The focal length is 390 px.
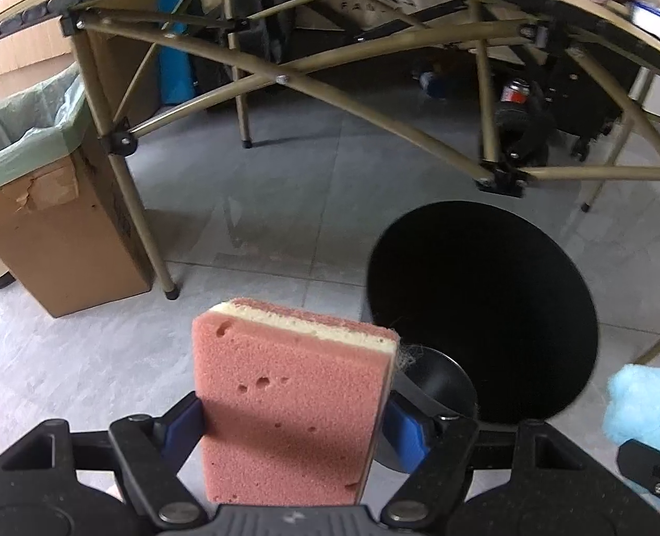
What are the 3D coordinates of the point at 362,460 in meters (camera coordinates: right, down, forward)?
(0.012, 0.064, 0.119)

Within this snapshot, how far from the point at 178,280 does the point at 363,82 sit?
840mm

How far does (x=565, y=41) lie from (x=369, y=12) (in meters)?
0.596

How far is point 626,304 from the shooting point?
2.119 ft

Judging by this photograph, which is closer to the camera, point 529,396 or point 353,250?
point 529,396

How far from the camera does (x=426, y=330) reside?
1.754 feet

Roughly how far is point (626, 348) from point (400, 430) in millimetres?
736

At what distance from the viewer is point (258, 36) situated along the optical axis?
0.693 m

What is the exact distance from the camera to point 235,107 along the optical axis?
3.250 feet

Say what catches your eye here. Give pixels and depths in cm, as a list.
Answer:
- grey floor tiles [272,226]: 71.7 cm

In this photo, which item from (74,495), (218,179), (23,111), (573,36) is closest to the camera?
(74,495)

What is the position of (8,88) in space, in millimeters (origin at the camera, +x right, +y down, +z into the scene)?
(-834, -514, 688)

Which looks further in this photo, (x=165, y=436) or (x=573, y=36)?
(x=573, y=36)

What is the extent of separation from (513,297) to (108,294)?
0.614 metres

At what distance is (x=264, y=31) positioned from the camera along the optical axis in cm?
68.4

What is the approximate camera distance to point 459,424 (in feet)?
0.313

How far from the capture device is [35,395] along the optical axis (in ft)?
1.587

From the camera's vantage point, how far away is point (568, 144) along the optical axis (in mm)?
988
